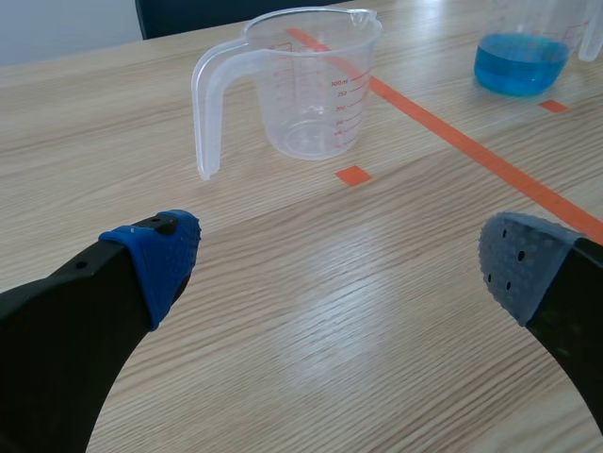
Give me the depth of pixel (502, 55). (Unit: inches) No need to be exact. 13 in
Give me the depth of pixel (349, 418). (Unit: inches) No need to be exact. 6 in
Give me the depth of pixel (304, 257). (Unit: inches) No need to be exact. 9 in
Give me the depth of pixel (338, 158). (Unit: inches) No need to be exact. 11 in
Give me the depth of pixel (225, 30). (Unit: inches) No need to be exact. 20 in
